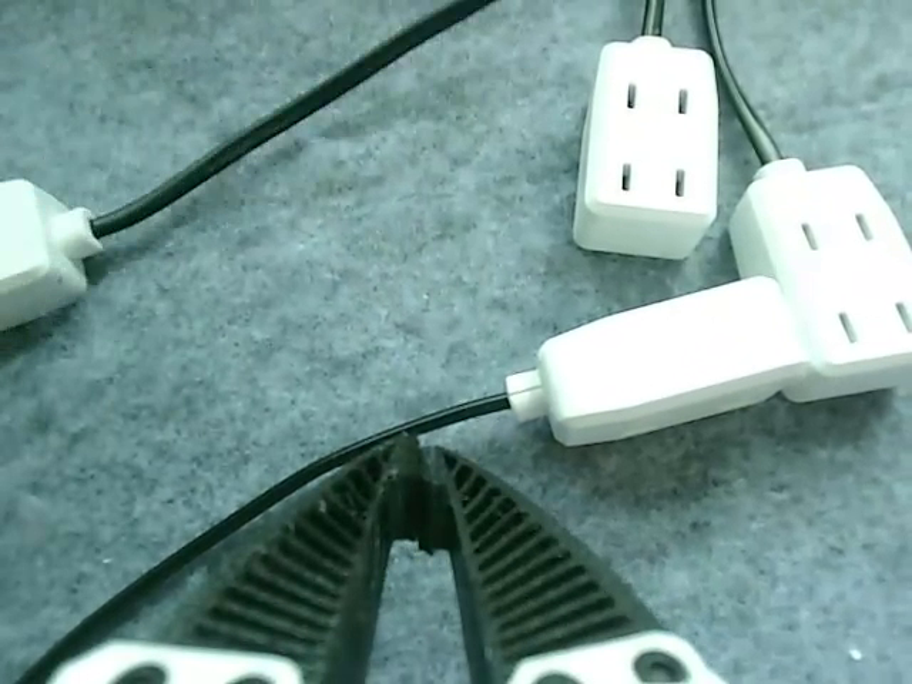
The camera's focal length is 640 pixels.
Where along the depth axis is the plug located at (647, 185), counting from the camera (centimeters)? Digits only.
14.3
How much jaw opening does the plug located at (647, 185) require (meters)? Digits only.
0.030
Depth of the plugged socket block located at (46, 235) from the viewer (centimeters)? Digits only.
15.0
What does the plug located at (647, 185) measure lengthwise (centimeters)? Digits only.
5.4
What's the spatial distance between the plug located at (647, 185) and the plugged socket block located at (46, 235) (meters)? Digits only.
0.139
